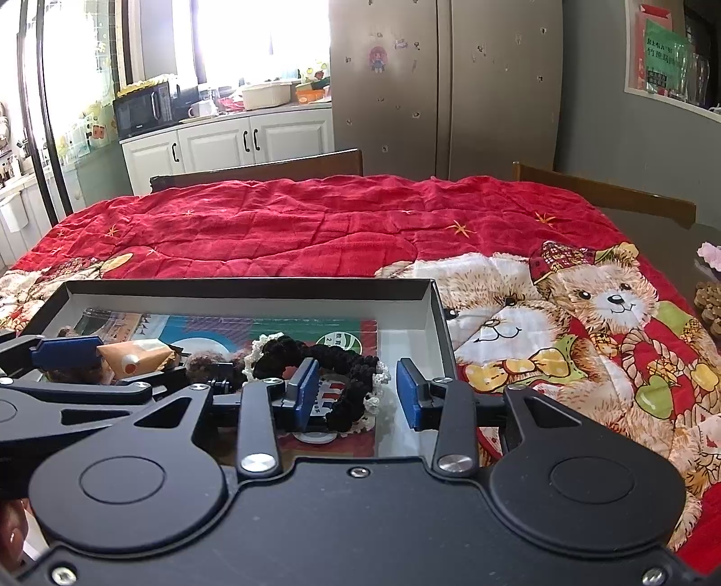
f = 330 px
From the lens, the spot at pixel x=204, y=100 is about 5.3 feet away.
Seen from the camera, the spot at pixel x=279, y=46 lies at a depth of 5.4 feet.
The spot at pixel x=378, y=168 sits 4.1 feet from the camera.
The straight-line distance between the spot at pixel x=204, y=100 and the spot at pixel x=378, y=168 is 4.0 feet.
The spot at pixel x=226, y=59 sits 5.5 feet from the camera.
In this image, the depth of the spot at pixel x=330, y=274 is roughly 0.9 feet.
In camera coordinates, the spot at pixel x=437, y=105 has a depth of 3.6 feet.
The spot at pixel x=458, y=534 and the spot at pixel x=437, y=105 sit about 4.3 feet from each other.
